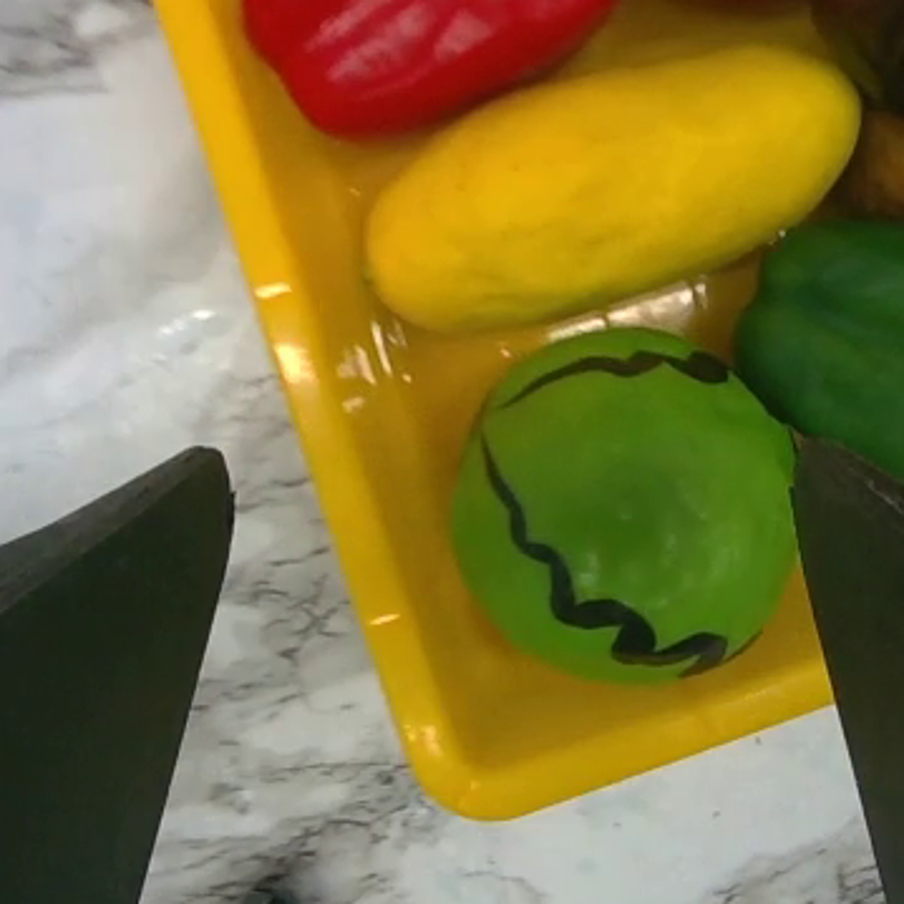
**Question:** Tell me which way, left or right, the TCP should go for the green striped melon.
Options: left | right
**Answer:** right

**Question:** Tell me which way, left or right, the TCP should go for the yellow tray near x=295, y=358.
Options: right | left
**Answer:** left

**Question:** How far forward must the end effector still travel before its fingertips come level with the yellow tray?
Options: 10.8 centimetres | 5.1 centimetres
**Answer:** 5.1 centimetres

